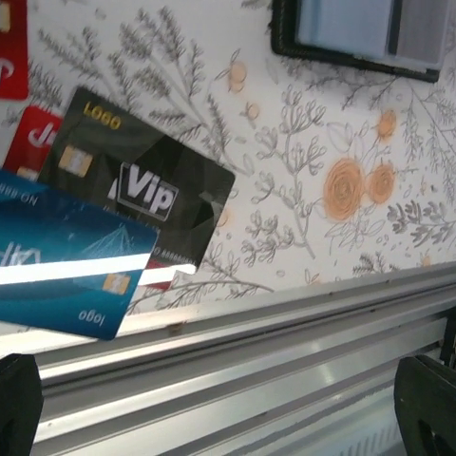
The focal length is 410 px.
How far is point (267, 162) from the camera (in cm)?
21.6
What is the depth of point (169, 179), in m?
0.183
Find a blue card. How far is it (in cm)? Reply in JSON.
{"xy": [21, 247], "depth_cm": 15.2}
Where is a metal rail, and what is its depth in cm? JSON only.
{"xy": [263, 351], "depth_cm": 24.4}
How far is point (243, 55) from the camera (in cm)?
19.3
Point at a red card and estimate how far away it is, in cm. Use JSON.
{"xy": [28, 133], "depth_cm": 14.7}
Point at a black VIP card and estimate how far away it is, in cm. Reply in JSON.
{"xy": [134, 186], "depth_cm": 17.4}
